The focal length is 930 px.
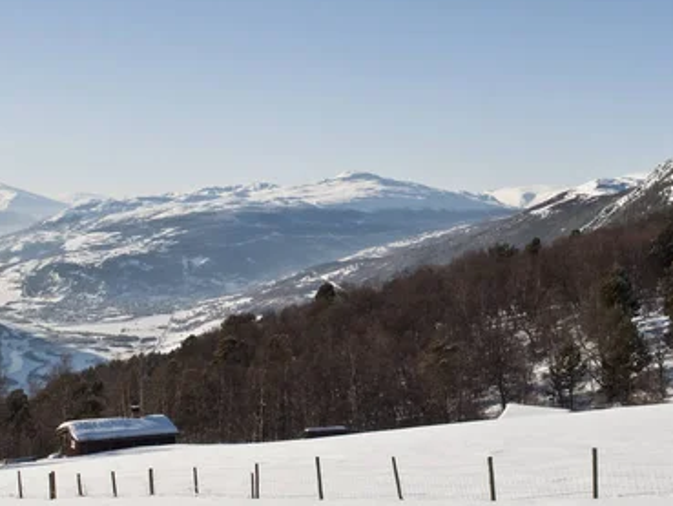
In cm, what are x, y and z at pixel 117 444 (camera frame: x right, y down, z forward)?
(-1664, 1458, 7169)

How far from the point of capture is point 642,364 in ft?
237

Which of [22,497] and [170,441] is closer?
[22,497]

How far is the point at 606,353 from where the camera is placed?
75.1m

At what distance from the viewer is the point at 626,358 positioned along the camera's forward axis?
7212 centimetres

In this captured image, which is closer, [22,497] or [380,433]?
[22,497]

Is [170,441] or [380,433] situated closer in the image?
[380,433]

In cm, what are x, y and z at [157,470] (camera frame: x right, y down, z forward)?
(-862, 1048, 4540)

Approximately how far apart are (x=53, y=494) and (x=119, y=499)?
5.17 m

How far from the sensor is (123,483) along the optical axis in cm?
4174

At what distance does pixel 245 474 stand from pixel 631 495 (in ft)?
61.7

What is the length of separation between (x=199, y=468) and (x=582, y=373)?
44.2 m

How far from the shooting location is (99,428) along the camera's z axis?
72.0 metres

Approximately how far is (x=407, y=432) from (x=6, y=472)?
25.3 m

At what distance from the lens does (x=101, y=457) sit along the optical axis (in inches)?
2529

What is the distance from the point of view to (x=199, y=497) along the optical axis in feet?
109

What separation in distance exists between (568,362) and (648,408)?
24.6 m

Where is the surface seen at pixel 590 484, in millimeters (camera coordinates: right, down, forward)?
(7821, 7146, 28488)

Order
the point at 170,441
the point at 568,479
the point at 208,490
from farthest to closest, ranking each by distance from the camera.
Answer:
the point at 170,441
the point at 208,490
the point at 568,479

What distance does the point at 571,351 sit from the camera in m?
77.9

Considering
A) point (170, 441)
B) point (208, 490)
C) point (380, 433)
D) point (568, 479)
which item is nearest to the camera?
point (568, 479)

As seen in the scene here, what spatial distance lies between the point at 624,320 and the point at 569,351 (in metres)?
5.18

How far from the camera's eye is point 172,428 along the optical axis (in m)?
73.5
